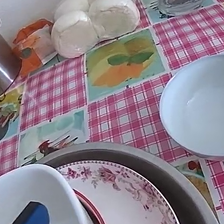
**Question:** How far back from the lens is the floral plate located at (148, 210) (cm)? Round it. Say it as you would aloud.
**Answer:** Twenty centimetres.

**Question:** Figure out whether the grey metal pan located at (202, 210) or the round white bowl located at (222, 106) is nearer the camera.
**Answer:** The grey metal pan.

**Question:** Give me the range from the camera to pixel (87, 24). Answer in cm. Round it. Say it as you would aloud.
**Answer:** Forty centimetres.

